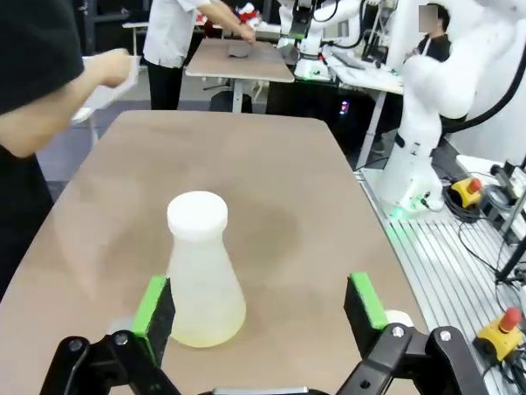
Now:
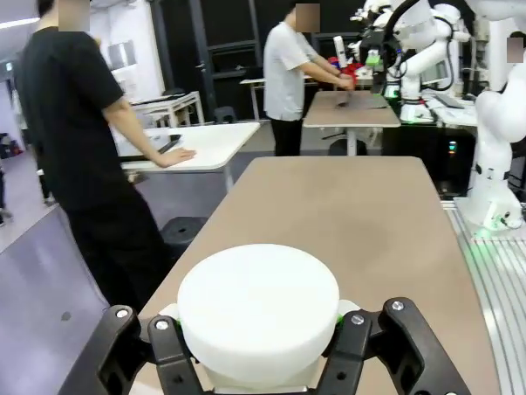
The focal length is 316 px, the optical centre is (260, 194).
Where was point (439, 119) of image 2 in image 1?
[337, 78]
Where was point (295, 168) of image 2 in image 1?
[174, 125]
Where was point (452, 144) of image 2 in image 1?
[344, 105]
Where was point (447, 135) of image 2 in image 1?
[339, 94]
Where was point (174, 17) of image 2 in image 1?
out of view
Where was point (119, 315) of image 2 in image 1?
on the gripper
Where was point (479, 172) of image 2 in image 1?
[400, 145]
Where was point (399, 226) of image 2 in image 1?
[310, 213]
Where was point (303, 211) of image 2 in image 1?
[182, 189]
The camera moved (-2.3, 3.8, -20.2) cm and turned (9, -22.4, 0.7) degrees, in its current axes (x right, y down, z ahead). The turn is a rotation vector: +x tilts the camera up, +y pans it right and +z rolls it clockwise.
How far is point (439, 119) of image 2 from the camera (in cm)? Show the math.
Same point in image 1: (337, 78)
Lens distortion: too large to triangulate
Estimated depth ~ 174.5 cm
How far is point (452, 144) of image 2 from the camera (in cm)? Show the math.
Same point in image 1: (344, 105)
Lens distortion: too large to triangulate
Estimated depth ~ 233.3 cm
